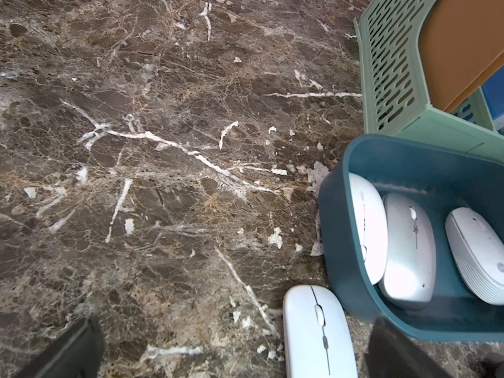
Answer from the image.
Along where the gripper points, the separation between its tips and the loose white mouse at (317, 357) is 68 mm.
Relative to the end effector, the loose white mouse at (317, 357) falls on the right.
